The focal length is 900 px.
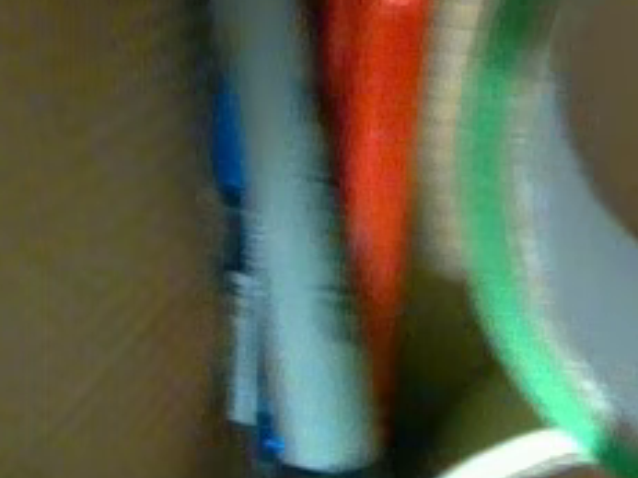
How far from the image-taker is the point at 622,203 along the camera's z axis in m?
0.135

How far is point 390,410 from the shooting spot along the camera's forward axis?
0.162m

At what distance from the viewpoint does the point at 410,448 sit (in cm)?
16.5

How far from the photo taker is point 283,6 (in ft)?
0.415

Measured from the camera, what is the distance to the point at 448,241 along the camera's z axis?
0.146 meters

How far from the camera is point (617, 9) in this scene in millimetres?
123

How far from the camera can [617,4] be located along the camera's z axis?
0.403 ft

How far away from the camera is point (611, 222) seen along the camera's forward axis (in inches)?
5.34
